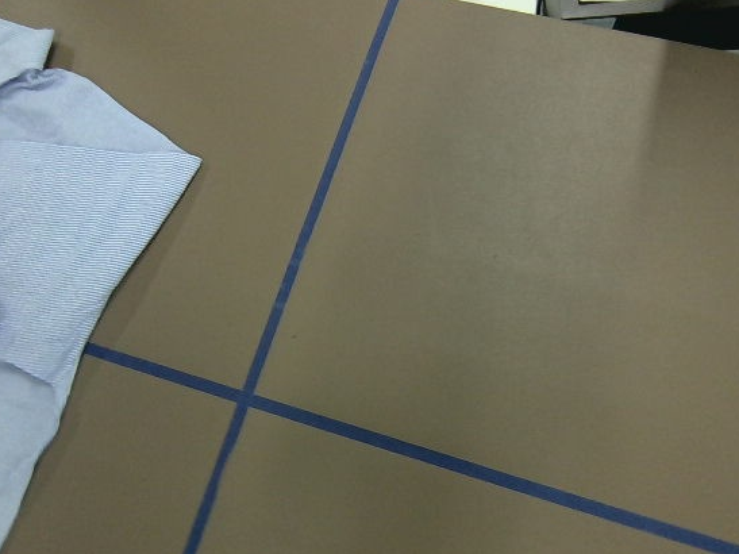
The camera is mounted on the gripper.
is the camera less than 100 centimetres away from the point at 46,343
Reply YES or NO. YES.
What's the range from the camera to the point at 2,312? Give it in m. 0.521 metres.
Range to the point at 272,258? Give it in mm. 520 millimetres.
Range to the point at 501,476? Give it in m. 0.449 metres.
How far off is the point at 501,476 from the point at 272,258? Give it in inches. 9.8 inches.
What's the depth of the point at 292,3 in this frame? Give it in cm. 59.9 centimetres.
